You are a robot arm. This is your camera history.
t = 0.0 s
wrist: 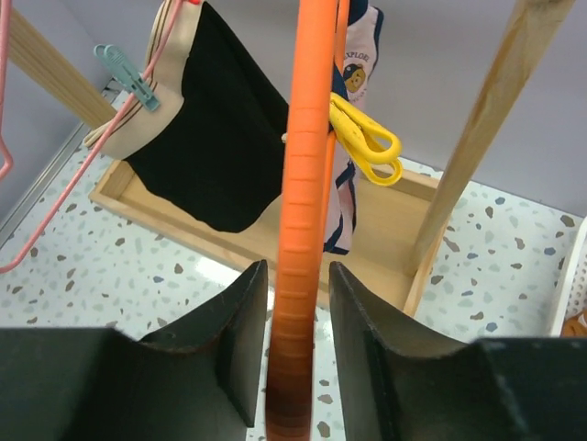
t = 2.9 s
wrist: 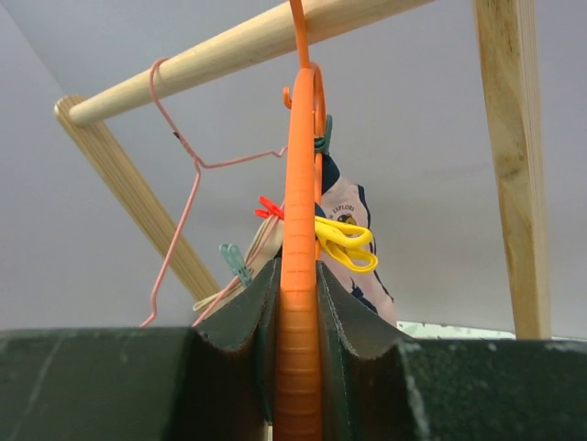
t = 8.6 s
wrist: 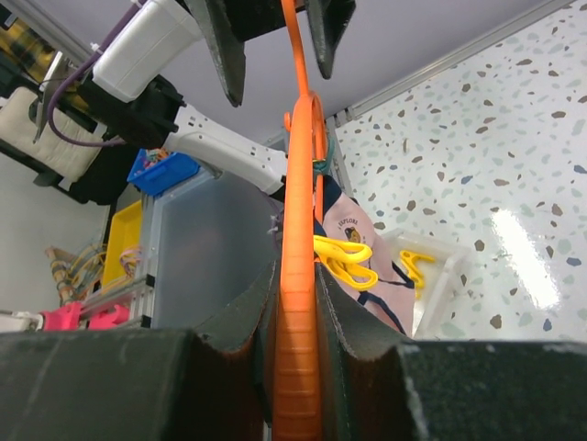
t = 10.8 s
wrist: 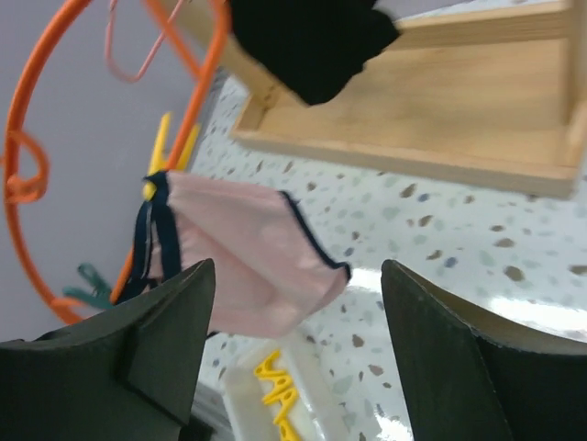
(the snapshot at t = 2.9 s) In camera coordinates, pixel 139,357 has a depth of 3 cm.
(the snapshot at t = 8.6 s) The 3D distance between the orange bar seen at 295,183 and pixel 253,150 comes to 47 cm.
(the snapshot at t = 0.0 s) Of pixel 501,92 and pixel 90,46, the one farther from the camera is pixel 90,46.
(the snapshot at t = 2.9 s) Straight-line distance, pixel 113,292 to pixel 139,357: 89 cm.
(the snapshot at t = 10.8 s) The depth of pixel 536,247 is 41 cm.
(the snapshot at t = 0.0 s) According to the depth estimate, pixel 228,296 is 10 cm from the camera.
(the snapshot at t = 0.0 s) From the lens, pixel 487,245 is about 54 cm away.
